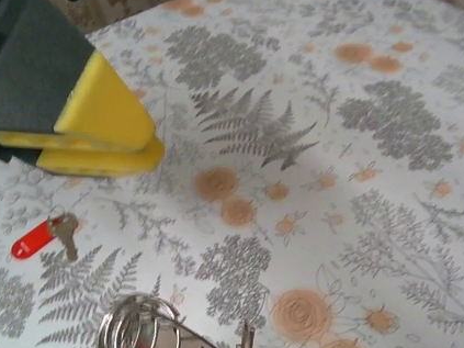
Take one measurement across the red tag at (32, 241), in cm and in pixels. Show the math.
True span ≈ 3.6 cm
Edges: (13, 256), (48, 230)
Span in pixels = √((48 − 13)² + (256 − 230)²) = 44 px
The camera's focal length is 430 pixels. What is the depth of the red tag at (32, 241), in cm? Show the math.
Distance from the camera = focal length × true span ÷ span in pixels = 430 × 3.6 ÷ 44 = 35.2 cm
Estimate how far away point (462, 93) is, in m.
0.423
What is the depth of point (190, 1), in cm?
61.4
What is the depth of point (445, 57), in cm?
46.2
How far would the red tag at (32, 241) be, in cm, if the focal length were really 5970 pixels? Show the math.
Distance from the camera = focal length × true span ÷ span in pixels = 5970 × 3.6 ÷ 44 = 488.5 cm
